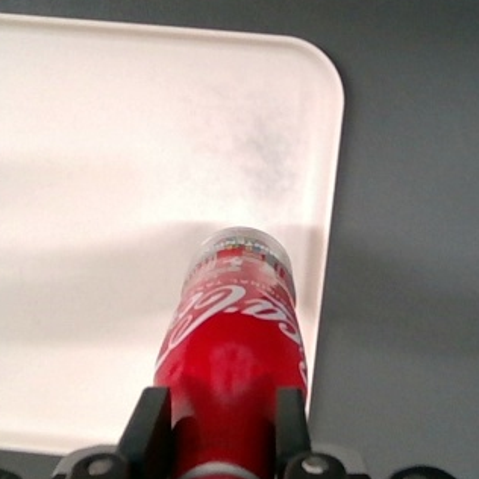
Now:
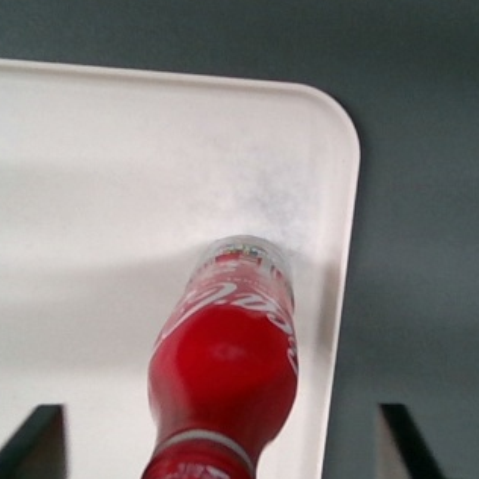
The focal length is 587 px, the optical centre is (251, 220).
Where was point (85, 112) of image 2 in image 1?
[95, 62]
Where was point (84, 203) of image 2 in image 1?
[93, 146]
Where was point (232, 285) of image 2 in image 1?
moved
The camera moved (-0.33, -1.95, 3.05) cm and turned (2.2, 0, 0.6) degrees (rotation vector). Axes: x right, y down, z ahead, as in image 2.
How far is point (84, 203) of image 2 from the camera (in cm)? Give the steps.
In image 1: (93, 146)
Lens distortion: small
Without the rotation = (93, 146) rotated by (-2.2, 0, -0.6) degrees = (93, 170)
Shift in y = 170 - 203 = -33 px
Pixels from centre = 170 - 220 = -50 px
Depth = (focal length · move down - pixels from centre · move ahead) / shift = (587 · (-1.95) - (-50) · 3.05) / (-33) = (-1144.65 - (-152.5)) / (-33) = -992.15 / (-33) = 30.1 cm
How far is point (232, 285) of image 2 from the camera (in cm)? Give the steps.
In image 1: it moved, so can't triangulate
Depth by eye ≈ 22.5 cm
